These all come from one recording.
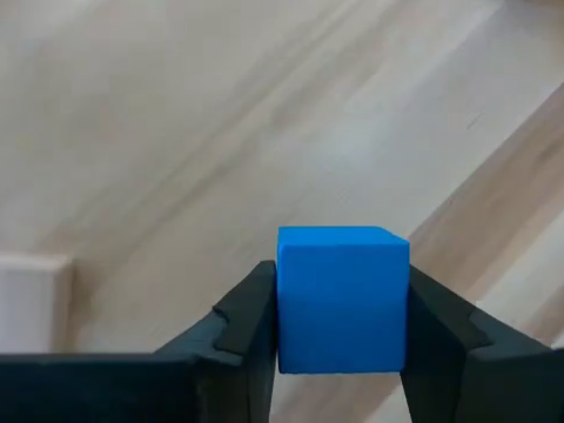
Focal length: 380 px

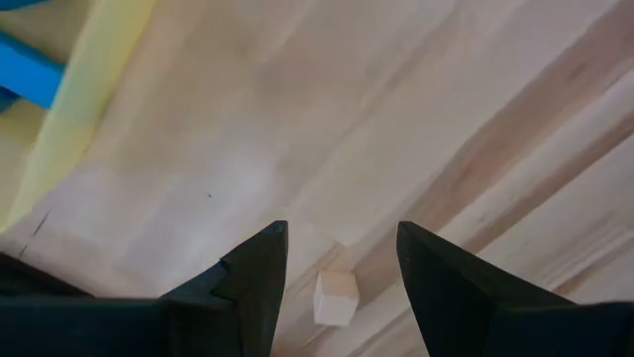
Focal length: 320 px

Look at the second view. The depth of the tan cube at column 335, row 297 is 24.2 cm.
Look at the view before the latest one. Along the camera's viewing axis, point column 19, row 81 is 12.0 cm out.
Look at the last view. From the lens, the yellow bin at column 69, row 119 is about 15.6 cm away.
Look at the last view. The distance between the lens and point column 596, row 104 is 21.2 cm.
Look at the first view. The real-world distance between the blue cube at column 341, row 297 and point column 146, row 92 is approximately 9.3 cm.
